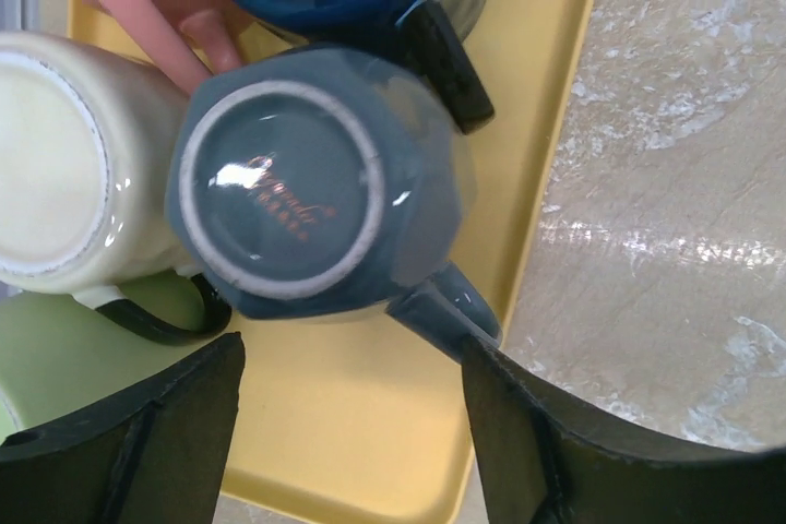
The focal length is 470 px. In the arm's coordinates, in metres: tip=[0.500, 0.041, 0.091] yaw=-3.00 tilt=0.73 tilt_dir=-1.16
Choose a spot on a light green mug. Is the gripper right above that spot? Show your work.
Light green mug: pixel (37, 357)
Going straight down, the gripper lands at: (392, 299)
Gap right in the picture ≈ -0.101 m
Gap up in the picture ≈ -0.008 m
Picture right, in the arm's axes = (cos(yaw), sin(yaw)) = (cos(-3.00), sin(-3.00)) = (-0.990, -0.141)
Picture up, in the arm's axes = (-sin(yaw), cos(yaw)) = (0.141, -0.990)
Move = gap right · picture right + gap up · picture up = -0.101 · (-0.990, -0.141) + (-0.008) · (0.141, -0.990) = (0.099, 0.022) m
Target = tip + move = (0.500, 0.041) + (0.099, 0.022) = (0.599, 0.063) m
Distance to move = √(0.099² + 0.022²) = 0.101 m
Lined up (within 0.02 m)? 0.101 ≥ 0.02, so no
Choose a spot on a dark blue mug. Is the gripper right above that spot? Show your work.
Dark blue mug: pixel (400, 30)
Going straight down, the gripper lands at: (392, 299)
Gap right in the picture ≈ 0.012 m
Gap up in the picture ≈ 0.094 m
Picture right, in the arm's axes = (cos(yaw), sin(yaw)) = (cos(-3.00), sin(-3.00)) = (-0.990, -0.141)
Picture up, in the arm's axes = (-sin(yaw), cos(yaw)) = (0.141, -0.990)
Move = gap right · picture right + gap up · picture up = 0.012 · (-0.990, -0.141) + 0.094 · (0.141, -0.990) = (0.001, -0.095) m
Target = tip + move = (0.500, 0.041) + (0.001, -0.095) = (0.501, -0.054) m
Distance to move = √(0.001² + (-0.095)²) = 0.095 m
Lined up (within 0.02 m)? 0.095 ≥ 0.02, so no
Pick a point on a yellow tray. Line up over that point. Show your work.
Yellow tray: pixel (352, 453)
Going straight down, the gripper lands at: (392, 299)
Gap right in the picture ≈ -0.021 m
Gap up in the picture ≈ -0.081 m
Picture right, in the arm's axes = (cos(yaw), sin(yaw)) = (cos(-3.00), sin(-3.00)) = (-0.990, -0.141)
Picture up, in the arm's axes = (-sin(yaw), cos(yaw)) = (0.141, -0.990)
Move = gap right · picture right + gap up · picture up = -0.021 · (-0.990, -0.141) + (-0.081) · (0.141, -0.990) = (0.009, 0.083) m
Target = tip + move = (0.500, 0.041) + (0.009, 0.083) = (0.509, 0.124) m
Distance to move = √(0.009² + 0.083²) = 0.083 m
Lined up before moving (within 0.02 m)? 0.083 ≥ 0.02, so no
